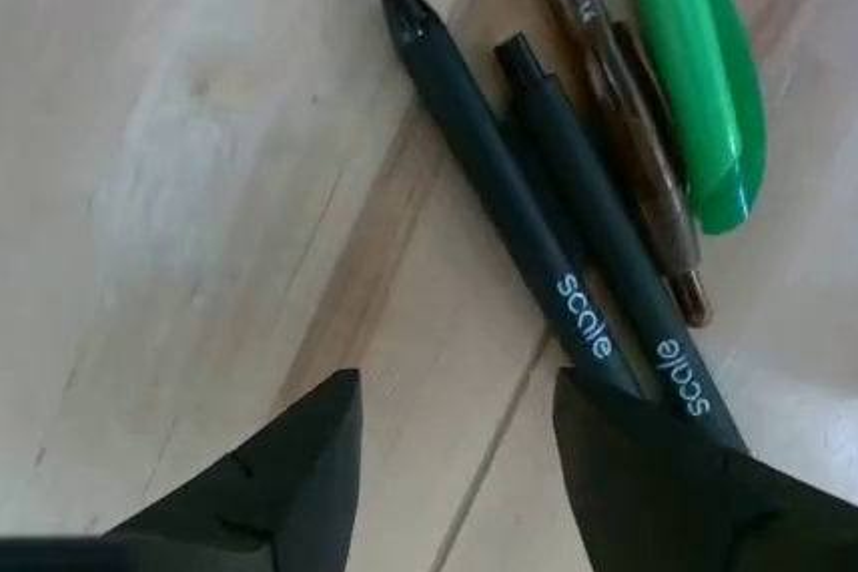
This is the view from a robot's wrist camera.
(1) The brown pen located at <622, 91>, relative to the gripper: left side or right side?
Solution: right
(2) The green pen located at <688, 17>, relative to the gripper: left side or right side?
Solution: right
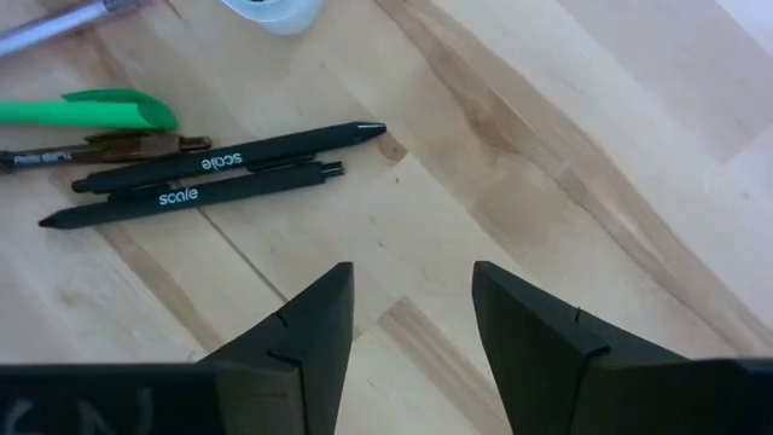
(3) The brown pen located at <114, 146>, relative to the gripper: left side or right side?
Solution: left
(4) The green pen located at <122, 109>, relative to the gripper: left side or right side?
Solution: left
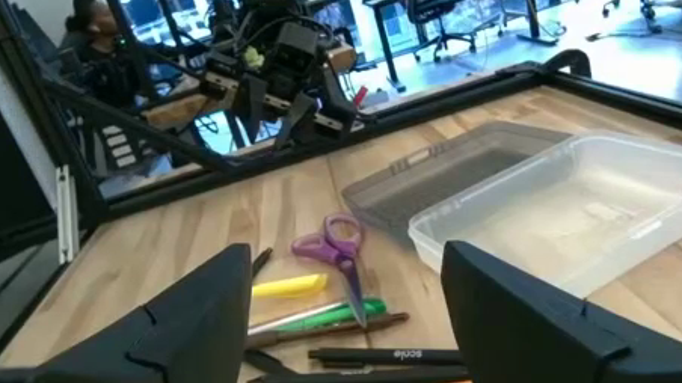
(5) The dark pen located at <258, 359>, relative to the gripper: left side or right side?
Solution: left
